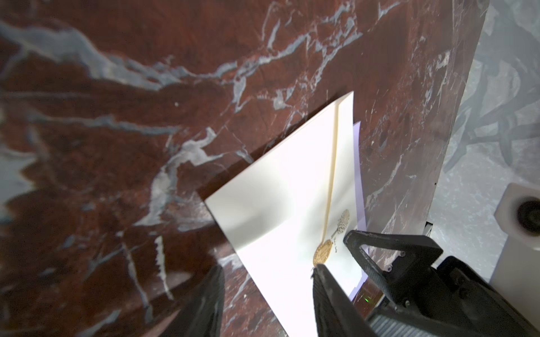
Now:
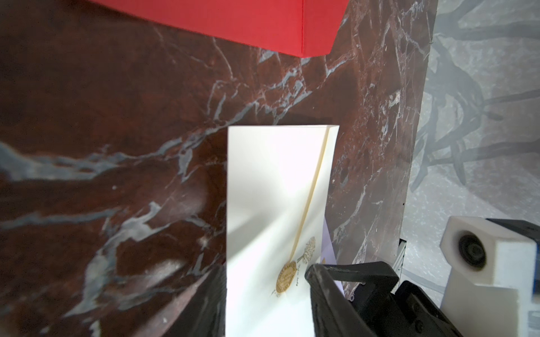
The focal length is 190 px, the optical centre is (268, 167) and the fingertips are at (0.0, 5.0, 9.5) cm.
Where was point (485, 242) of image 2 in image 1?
out of view
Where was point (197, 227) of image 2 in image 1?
[246, 163]
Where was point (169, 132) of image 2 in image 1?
[226, 54]
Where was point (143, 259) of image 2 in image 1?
[199, 185]
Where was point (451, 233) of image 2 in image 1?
[510, 200]
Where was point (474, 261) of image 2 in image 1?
[534, 227]
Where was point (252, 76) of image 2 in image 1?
[306, 3]
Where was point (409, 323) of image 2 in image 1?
[451, 292]
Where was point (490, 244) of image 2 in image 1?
out of view
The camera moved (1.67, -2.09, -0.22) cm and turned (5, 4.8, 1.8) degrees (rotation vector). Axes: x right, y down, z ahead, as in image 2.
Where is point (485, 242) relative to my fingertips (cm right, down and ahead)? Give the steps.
In image 1: out of view, so can't triangulate
Depth by eye ≈ 10.8 cm
Right of the camera ≈ 12.4 cm
Down from the camera ≈ 4.0 cm
From the fingertips = (right, down, depth) - fingertips = (12.4, 4.0, 10.8) - (0.0, 5.0, 9.5) = (12.4, -1.0, 1.3) cm
Between the fingers? no
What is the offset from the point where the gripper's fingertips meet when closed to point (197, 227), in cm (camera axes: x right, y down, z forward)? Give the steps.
In image 1: (246, 163)
Lens distortion: small
With the camera's turn undone = (246, 163) rotated by (-5, -4.8, -1.8) degrees = (230, 181)
Shift in y = 181 - 227 = -46 px
Pixels from centre = 181 - 167 = 14 px
Depth = (focal length × move down - pixels from centre × move ahead) / shift = (190 × (-2.09) - 14 × (-0.22)) / (-46) = (-397.1 - (-3.08)) / (-46) = -394.02 / (-46) = 8.6 cm
Right of the camera ≈ -3.2 cm
Down from the camera ≈ 2.5 cm
From the fingertips = (right, down, depth) - fingertips = (-3.2, 2.5, 8.6) - (0.0, 5.0, 9.5) = (-3.2, -2.5, -0.9) cm
Between the fingers? no
